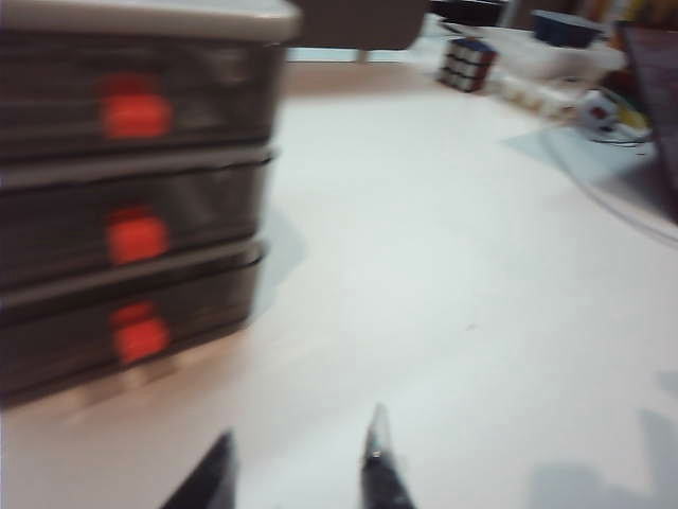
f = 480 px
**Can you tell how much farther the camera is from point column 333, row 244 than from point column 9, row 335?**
158 millimeters farther.

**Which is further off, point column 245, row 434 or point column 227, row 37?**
Point column 245, row 434 is farther.

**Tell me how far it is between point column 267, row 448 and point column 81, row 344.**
approx 91 millimeters

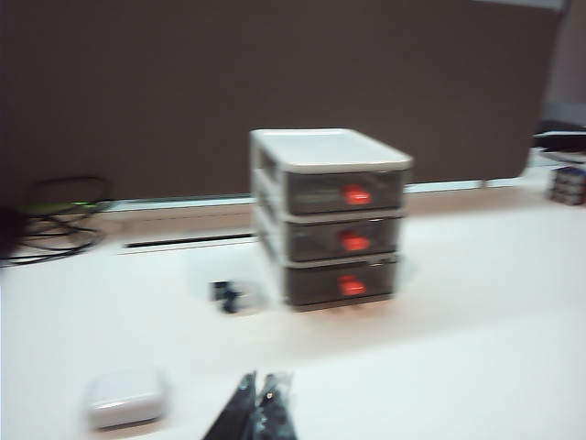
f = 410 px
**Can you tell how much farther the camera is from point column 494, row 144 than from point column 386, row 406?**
479 millimeters farther.

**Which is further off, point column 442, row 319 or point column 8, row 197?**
Point column 8, row 197 is farther.

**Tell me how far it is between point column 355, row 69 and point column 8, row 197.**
approx 549 millimeters

